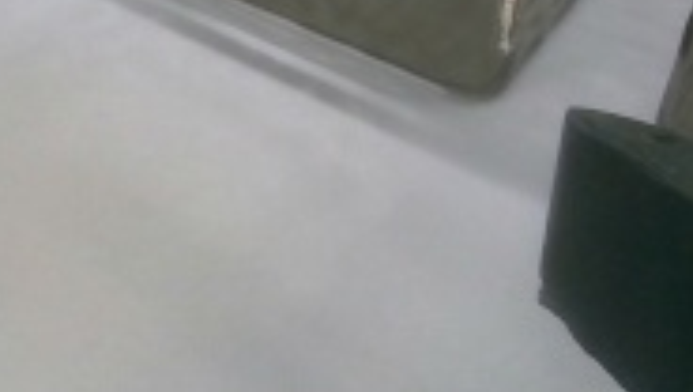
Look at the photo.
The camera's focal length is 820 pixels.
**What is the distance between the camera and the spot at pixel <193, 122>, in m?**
approximately 0.253 m

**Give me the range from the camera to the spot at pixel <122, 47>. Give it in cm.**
approximately 27.5 cm

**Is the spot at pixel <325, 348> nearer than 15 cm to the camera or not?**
no

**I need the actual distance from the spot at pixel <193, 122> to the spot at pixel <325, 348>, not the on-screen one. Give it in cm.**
approximately 8.6 cm

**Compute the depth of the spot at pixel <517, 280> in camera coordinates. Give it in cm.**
approximately 21.9 cm

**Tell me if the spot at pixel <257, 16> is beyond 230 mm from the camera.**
yes

